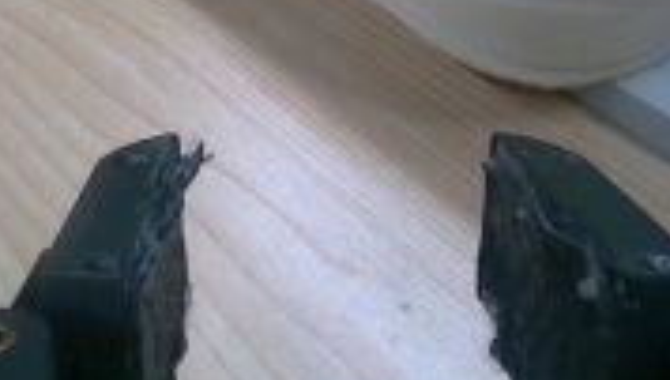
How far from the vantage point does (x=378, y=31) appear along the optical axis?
0.720 ft

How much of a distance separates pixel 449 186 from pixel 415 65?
1.47 inches

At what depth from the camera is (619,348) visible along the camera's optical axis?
0.251 ft

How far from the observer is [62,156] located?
0.679 ft

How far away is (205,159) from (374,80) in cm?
4.8

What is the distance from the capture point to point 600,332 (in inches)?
3.07

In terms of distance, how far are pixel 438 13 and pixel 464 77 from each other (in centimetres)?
3.9

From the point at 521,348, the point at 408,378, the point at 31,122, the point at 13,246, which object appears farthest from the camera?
the point at 31,122

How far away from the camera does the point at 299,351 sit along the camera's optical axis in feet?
0.572

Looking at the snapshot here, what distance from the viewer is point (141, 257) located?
0.077 metres

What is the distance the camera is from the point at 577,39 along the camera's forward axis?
0.560 ft

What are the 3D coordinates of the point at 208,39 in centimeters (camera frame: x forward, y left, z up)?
(22.4, 3.5, 4.2)

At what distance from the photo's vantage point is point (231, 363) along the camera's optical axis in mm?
174

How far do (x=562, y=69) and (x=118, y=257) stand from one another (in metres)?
0.128

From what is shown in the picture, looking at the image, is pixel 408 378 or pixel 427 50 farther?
pixel 427 50

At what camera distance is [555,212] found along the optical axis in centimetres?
8.7

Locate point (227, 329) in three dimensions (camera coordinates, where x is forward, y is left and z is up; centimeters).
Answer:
(17.8, 2.3, -3.0)

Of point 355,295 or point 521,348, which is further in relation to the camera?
point 355,295

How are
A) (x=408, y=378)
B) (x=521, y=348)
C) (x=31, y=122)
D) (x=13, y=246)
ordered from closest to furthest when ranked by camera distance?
(x=521, y=348)
(x=408, y=378)
(x=13, y=246)
(x=31, y=122)

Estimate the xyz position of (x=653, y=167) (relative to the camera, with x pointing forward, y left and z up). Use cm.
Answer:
(19.0, -7.1, 0.5)

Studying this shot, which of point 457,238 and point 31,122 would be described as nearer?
point 457,238

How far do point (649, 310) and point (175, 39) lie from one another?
0.174 metres

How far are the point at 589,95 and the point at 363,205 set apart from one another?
59mm
